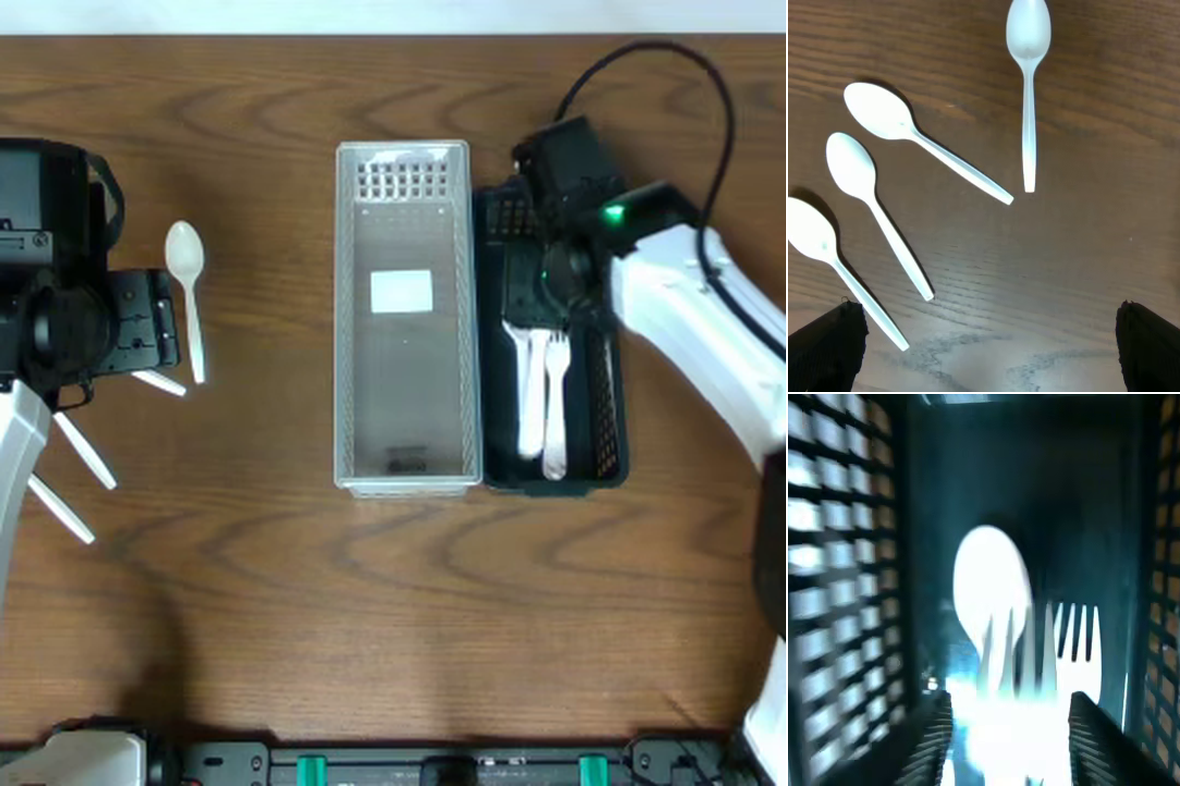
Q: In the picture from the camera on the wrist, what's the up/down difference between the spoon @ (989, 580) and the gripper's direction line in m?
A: 0.009 metres up
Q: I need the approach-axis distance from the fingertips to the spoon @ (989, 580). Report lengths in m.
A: about 0.072 metres
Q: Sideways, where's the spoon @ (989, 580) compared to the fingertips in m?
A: 0.009 metres to the left
